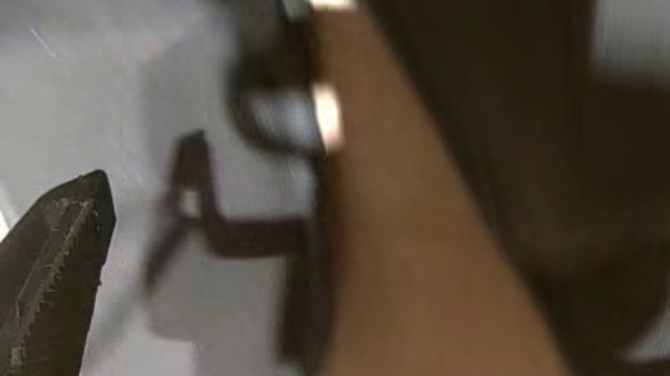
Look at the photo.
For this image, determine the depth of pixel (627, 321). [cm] 19.3 cm from the camera.
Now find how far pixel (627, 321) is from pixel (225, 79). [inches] 4.3 in
